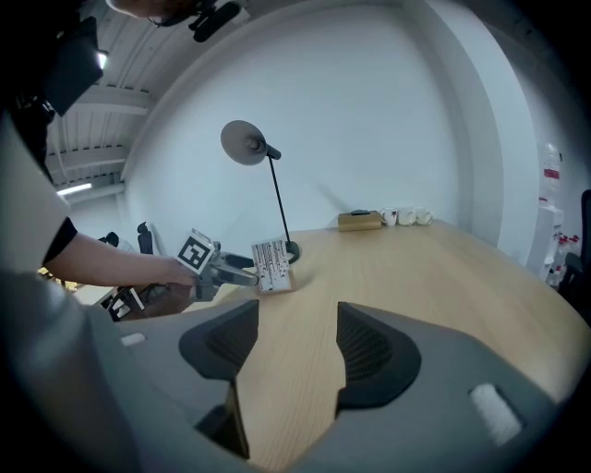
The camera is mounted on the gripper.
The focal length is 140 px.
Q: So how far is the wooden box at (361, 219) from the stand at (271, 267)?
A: 551 mm
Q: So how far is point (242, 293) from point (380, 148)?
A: 930 mm
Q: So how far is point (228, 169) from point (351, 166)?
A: 885 mm
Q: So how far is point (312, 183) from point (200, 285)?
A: 767 mm
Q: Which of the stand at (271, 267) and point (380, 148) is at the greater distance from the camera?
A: Point (380, 148)
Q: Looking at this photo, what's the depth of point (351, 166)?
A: 714 mm
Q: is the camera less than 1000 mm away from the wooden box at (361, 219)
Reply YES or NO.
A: YES
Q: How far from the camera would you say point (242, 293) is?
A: 368 mm
